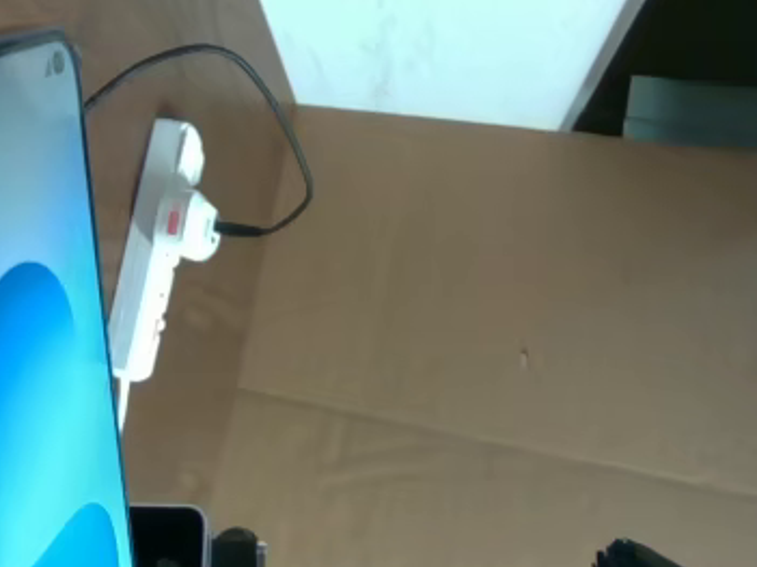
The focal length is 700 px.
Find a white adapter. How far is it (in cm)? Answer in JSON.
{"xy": [173, 233], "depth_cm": 52.5}
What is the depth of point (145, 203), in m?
0.540
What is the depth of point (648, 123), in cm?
90.6
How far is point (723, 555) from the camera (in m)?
0.828
